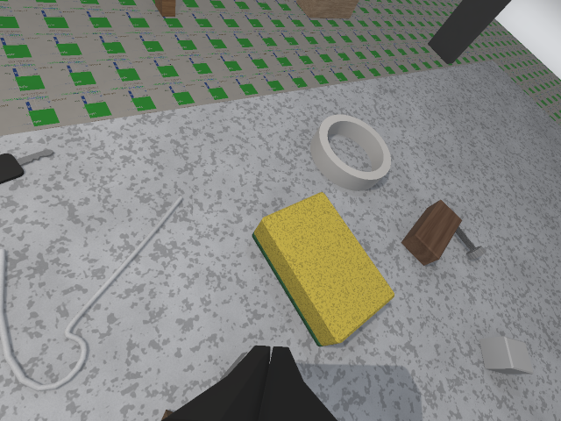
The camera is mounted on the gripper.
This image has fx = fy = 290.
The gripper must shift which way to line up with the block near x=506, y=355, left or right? Right
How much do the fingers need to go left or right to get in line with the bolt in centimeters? Right 21.3cm
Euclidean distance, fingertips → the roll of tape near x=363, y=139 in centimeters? About 31.5cm
